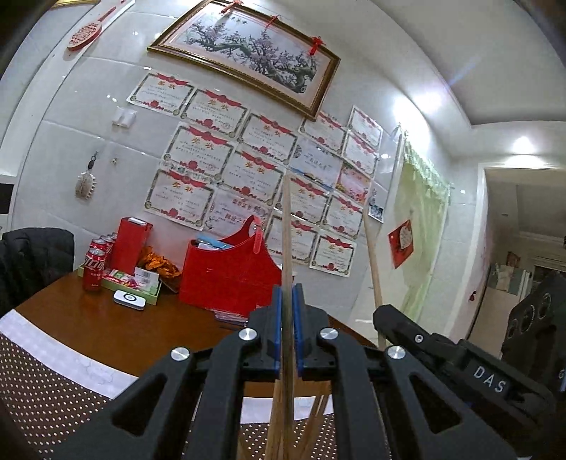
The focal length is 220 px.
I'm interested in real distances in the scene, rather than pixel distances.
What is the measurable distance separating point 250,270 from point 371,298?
108.9cm

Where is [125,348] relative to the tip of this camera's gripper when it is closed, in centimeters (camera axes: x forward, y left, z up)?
(17.7, 32.2, -19.1)

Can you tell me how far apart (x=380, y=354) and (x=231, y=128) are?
3.234 feet

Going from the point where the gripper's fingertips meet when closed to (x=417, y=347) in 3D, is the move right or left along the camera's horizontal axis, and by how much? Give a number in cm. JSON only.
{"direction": "right", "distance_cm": 7.9}

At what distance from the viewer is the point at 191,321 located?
570 millimetres

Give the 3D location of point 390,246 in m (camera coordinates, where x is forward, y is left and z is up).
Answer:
(1.520, -0.802, -0.072)

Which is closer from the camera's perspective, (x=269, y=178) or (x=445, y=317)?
(x=269, y=178)

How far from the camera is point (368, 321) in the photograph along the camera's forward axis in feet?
4.929

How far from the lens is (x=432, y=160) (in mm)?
1562

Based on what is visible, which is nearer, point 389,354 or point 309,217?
point 389,354

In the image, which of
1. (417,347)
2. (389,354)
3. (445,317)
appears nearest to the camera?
(389,354)

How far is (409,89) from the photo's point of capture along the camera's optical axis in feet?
4.301

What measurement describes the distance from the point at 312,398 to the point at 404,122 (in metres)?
1.818

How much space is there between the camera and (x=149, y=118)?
698 millimetres

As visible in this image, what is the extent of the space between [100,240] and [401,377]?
2.594ft

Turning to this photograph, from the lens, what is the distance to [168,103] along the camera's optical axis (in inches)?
28.39

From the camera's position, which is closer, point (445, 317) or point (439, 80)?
point (439, 80)

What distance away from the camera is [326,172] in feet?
3.569

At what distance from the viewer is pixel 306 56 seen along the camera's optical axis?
3.071 ft

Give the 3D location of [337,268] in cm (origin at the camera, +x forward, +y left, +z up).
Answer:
(118.7, -29.3, -17.8)

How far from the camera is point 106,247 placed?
1.718ft

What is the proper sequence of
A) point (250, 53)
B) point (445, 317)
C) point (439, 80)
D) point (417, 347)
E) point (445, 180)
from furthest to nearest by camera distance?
1. point (445, 180)
2. point (445, 317)
3. point (439, 80)
4. point (250, 53)
5. point (417, 347)

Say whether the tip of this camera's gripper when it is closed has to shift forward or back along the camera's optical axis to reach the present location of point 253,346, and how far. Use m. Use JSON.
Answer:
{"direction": "back", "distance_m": 0.056}

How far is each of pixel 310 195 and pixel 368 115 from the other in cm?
71.9

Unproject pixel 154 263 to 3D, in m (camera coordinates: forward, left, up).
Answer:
(0.681, 0.468, -0.094)

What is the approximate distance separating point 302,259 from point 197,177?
632mm

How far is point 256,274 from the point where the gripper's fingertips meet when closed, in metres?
0.649
